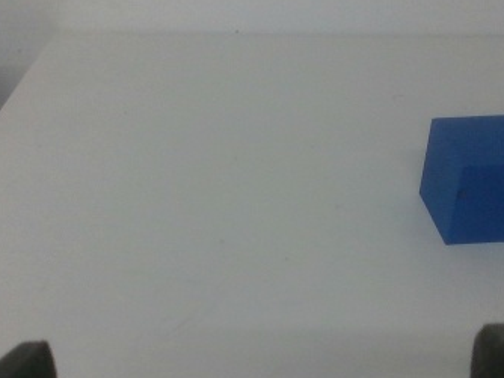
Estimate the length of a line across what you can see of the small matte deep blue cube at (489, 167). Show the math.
Real span ≈ 6.9 cm
Edge pixels: (487, 116), (492, 240)
Span in the image = √((492 − 487)² + (240 − 116)²) = 124 px
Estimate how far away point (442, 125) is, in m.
0.37
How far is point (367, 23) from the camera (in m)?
0.61
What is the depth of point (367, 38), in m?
0.62
